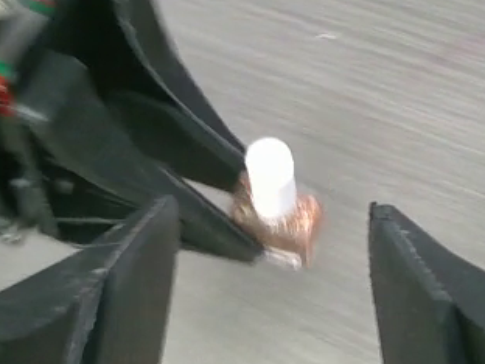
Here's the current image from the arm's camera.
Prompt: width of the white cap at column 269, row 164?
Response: 0.6 inches

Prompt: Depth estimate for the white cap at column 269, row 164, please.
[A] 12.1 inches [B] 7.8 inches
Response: [B]

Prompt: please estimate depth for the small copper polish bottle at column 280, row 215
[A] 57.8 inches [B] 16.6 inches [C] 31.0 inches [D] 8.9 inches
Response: [D]

